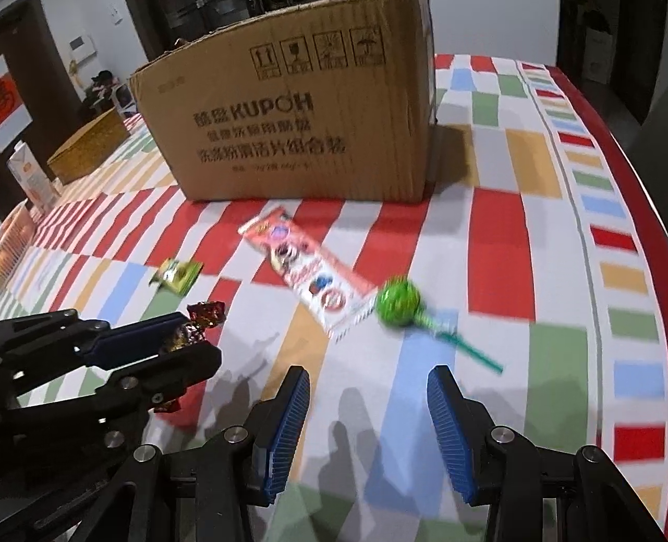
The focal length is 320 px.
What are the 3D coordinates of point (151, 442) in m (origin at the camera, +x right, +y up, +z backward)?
(-0.121, -0.107, -0.161)

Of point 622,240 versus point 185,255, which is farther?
point 185,255

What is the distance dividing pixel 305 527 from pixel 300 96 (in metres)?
0.240

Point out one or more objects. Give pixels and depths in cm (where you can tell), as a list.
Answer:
- long pink snack packet (306, 270): 20.3 cm
- carton (33, 181)
- green lollipop (399, 304): 15.9 cm
- woven basket (87, 148)
- small green candy packet (179, 275): 23.2 cm
- cardboard box (301, 122): 19.6 cm

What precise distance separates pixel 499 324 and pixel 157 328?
0.583 feet

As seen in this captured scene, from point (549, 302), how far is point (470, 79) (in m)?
0.383

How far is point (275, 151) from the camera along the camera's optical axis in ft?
0.735

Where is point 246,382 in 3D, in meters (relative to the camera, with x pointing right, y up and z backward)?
(-0.052, -0.064, -0.174)

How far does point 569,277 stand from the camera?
16.3 centimetres

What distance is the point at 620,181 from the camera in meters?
0.200

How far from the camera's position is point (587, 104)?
11.68 inches

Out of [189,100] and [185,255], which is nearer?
[189,100]

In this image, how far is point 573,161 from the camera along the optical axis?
229mm

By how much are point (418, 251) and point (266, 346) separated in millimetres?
113

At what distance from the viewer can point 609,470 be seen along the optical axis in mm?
46

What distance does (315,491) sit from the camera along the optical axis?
0.129m

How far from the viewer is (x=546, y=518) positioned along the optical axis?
0.295 feet

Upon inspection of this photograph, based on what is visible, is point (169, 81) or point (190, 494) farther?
point (169, 81)
